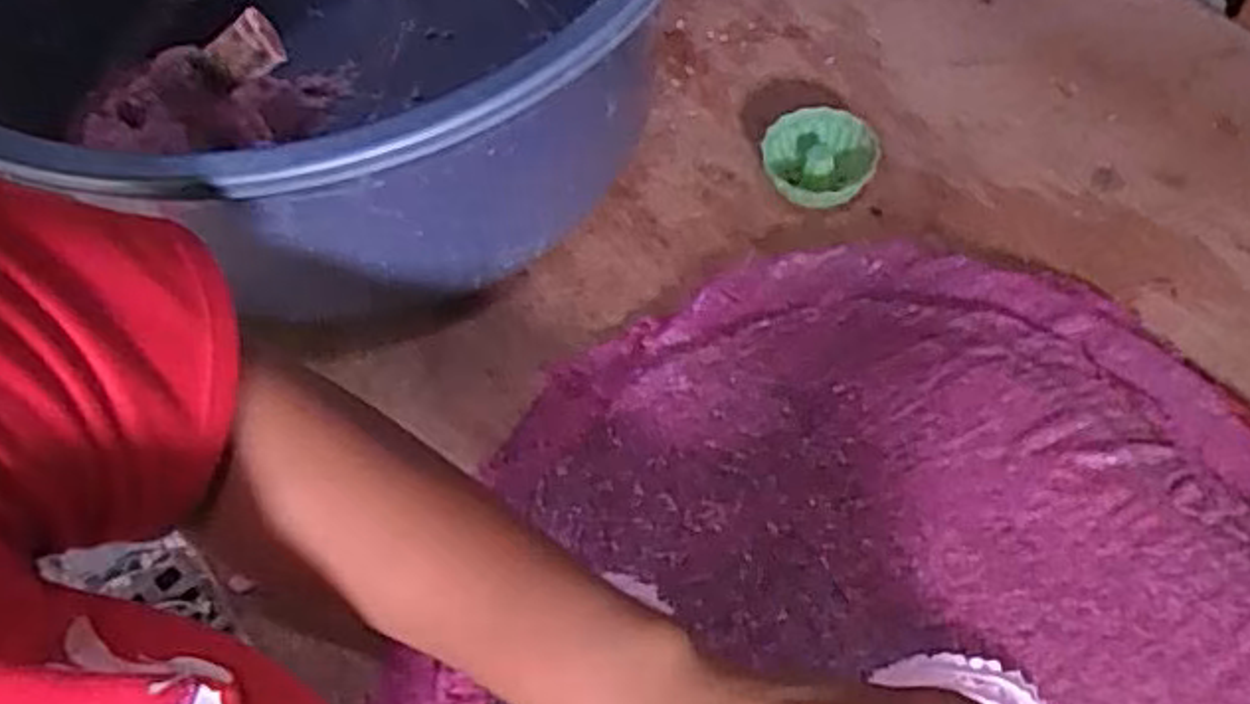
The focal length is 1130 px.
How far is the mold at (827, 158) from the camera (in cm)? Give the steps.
Edge pixels: (759, 154), (881, 154)
Actual span ≈ 6.7 cm
Span in the image = 881 - 759 = 122 px
Distance from the camera = focal length * actual span / span in the image = 1130 * 6.7 / 122 = 62.1 cm
